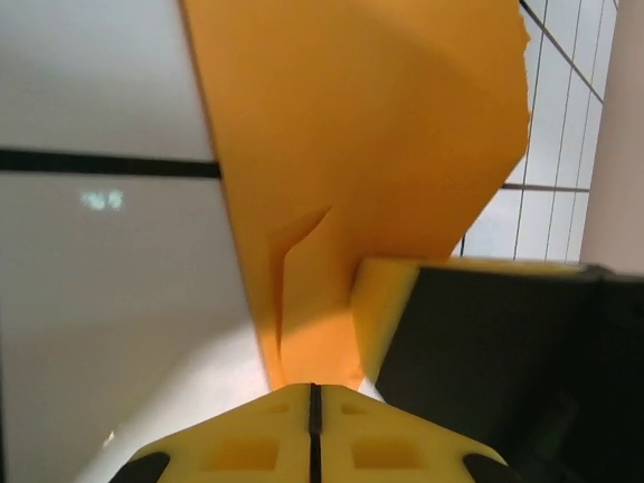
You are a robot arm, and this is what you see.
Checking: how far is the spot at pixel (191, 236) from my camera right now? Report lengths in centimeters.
Around 9.5 centimeters
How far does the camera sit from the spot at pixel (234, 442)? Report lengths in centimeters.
Around 7.0 centimeters
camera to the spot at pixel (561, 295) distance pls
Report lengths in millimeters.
Around 88 millimeters
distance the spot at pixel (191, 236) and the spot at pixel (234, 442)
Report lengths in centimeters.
Around 4.4 centimeters
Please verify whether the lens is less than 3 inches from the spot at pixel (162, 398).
No
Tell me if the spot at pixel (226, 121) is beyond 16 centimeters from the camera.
No
